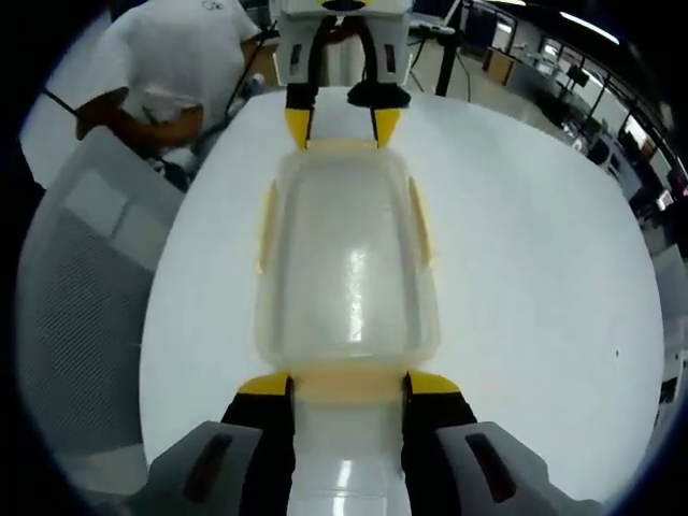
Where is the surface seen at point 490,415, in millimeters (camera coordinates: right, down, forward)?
(114, 120, 124)

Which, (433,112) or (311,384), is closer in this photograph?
(311,384)

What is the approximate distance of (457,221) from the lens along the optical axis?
0.648 ft

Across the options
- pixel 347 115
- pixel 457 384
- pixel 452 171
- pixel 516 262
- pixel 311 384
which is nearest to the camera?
pixel 311 384

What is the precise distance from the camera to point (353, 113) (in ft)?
0.922

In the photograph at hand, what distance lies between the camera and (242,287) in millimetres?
171

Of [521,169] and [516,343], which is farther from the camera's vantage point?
[521,169]

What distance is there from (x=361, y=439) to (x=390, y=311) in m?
0.097

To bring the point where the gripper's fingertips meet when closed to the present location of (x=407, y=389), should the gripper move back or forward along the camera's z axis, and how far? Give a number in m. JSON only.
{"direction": "back", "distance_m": 0.044}

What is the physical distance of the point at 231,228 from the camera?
0.195 metres

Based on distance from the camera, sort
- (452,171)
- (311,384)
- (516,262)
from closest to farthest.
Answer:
(311,384)
(516,262)
(452,171)

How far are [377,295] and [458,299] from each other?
0.067 meters

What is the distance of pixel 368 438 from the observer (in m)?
0.124

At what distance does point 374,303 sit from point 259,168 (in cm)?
19.4

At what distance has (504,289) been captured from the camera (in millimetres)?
168

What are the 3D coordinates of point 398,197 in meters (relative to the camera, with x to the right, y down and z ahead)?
(0.046, -0.061, 0.196)

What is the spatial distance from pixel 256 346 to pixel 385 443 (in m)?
0.118

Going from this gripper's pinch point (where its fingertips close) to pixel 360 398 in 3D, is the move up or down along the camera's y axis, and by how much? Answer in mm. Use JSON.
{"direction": "down", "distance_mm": 19}

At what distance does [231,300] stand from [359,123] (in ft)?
0.879

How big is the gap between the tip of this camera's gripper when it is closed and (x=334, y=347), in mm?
31

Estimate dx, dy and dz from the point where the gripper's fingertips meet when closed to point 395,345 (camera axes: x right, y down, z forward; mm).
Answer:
(23, 2, 24)

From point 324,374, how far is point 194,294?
0.453 ft

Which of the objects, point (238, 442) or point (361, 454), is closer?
point (238, 442)

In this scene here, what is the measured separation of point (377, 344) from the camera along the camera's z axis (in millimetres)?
152

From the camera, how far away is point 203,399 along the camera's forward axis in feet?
0.429

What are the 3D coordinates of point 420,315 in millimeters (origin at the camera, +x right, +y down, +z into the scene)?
(55, 38, 161)

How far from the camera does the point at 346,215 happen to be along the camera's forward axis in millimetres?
193
